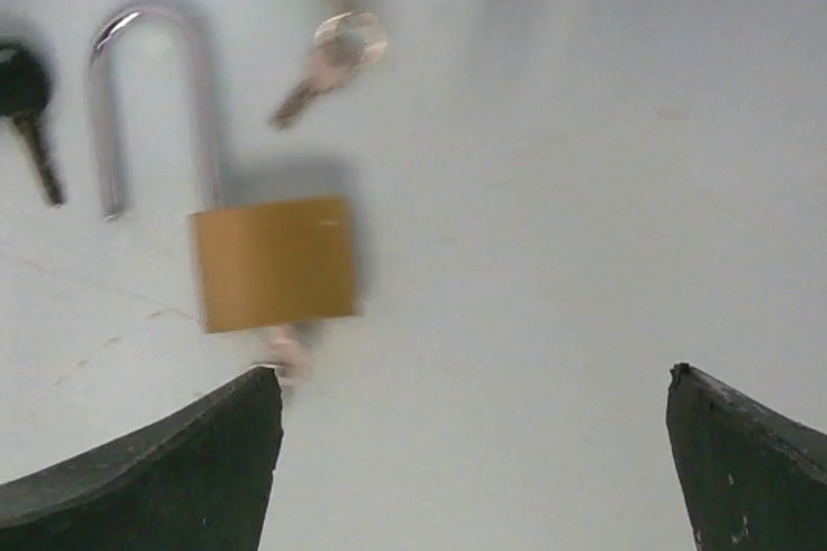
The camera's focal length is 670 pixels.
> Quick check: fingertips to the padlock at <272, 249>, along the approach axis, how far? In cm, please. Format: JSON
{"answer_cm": 8.5}
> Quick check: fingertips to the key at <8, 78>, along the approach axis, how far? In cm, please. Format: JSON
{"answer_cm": 13.4}
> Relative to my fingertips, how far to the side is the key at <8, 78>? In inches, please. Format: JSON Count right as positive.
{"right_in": -6.7}
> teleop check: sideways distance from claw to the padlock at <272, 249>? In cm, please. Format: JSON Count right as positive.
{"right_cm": -7.3}
